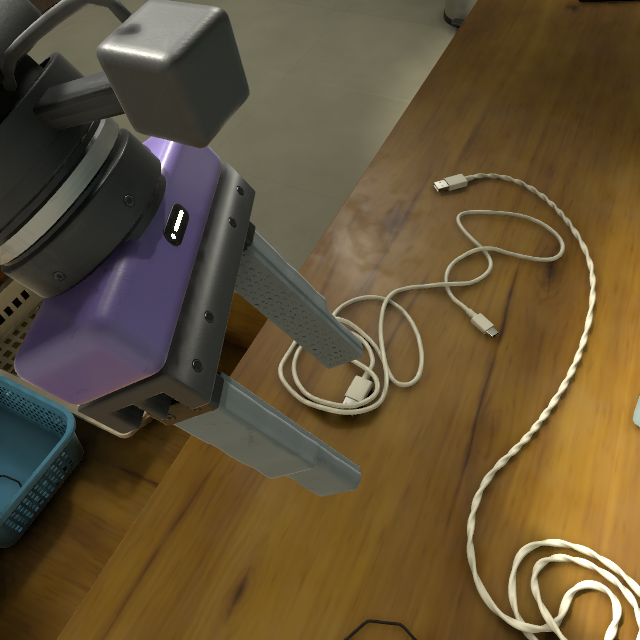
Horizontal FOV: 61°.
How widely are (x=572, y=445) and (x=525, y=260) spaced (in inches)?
7.36

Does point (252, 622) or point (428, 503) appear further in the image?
point (428, 503)

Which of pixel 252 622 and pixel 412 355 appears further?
pixel 412 355

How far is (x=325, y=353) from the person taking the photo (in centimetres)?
30.5

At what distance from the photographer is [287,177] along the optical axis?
180.5 centimetres

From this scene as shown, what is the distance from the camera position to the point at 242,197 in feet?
0.776

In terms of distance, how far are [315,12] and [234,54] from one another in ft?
9.007

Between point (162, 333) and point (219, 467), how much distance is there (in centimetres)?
26.2

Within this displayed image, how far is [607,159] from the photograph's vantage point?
59.8 cm

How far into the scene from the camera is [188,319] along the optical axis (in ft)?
0.601

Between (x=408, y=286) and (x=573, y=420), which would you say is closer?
(x=573, y=420)

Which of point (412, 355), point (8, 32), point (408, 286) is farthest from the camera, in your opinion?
point (408, 286)

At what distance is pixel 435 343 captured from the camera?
0.464 metres

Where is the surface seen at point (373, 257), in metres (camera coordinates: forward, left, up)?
(0.528, -0.052, 0.061)

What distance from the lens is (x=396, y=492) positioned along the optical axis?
38.9 cm

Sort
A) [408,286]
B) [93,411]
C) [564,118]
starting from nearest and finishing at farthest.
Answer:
[93,411], [408,286], [564,118]

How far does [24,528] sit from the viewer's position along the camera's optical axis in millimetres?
523

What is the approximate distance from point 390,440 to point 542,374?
0.452 feet

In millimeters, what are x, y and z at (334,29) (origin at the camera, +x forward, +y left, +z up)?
(2407, -64, 1283)

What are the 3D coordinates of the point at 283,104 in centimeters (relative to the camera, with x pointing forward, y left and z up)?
(206.9, 13.9, 81.8)

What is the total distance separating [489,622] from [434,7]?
8.903 feet

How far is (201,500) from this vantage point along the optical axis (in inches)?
15.49

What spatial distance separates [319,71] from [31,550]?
209.6 centimetres
